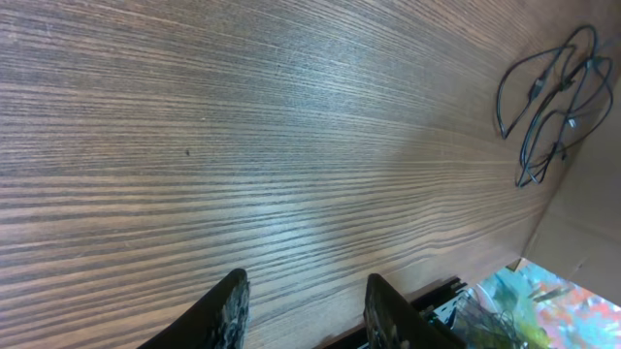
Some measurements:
Looking from the camera, how much further away is point (350, 304) than point (222, 78) in centimeters? No need to be exact.
=> 19
farther from camera: point (599, 162) or point (58, 307)?
=> point (599, 162)
Next: point (465, 64) or point (87, 331), which is closer to the camera?
=> point (87, 331)
